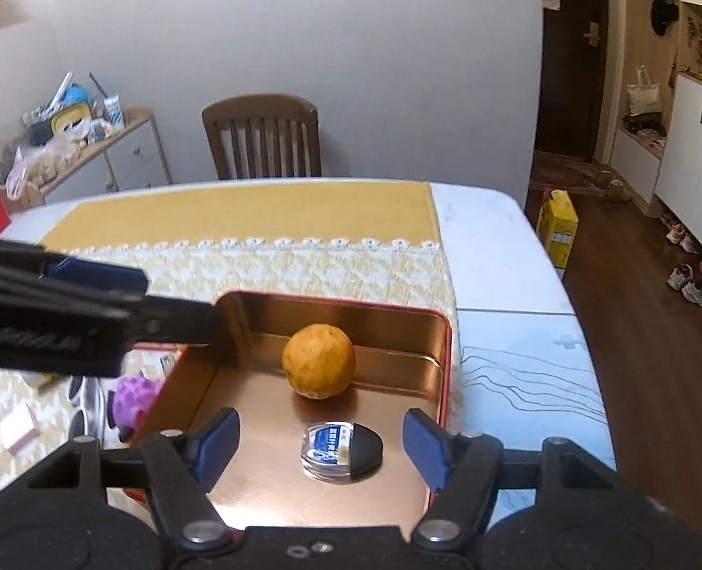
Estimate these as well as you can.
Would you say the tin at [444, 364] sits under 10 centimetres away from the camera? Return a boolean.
False

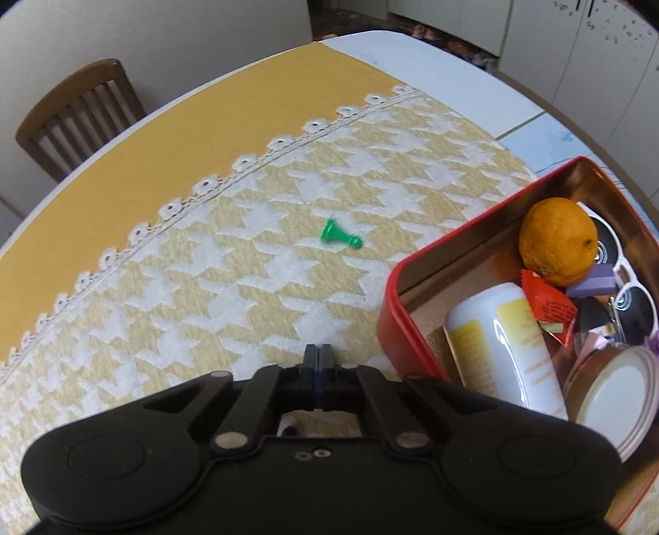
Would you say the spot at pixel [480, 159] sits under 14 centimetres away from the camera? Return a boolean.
False

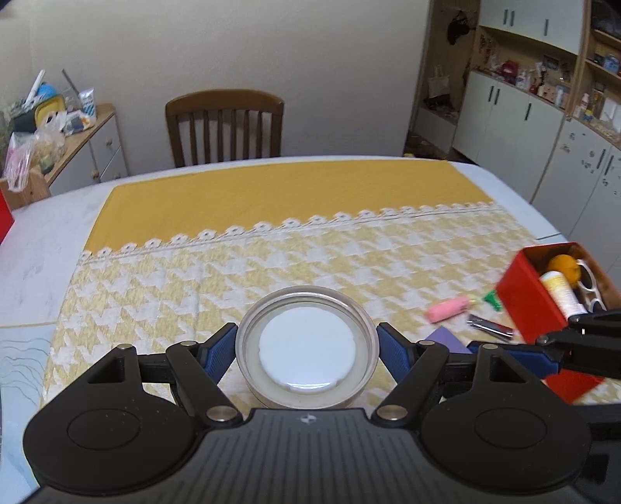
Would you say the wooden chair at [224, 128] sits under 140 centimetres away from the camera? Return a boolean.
True

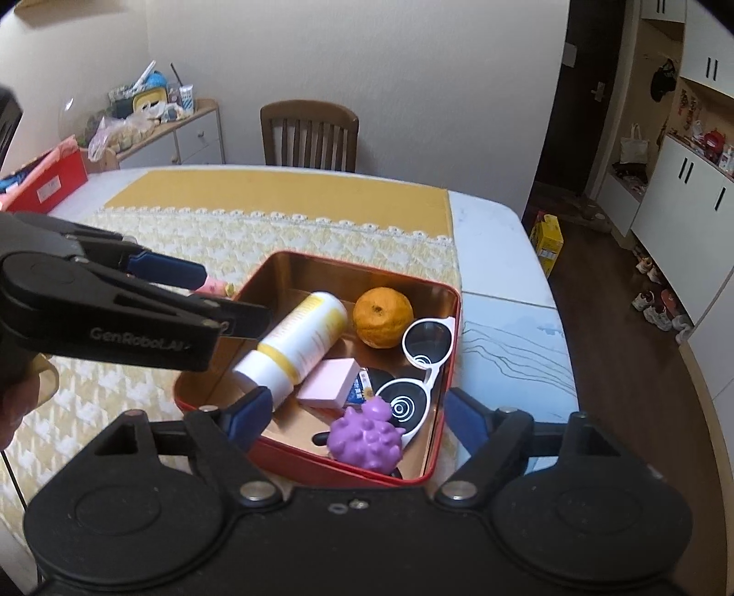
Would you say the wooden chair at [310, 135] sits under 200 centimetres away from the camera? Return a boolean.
True

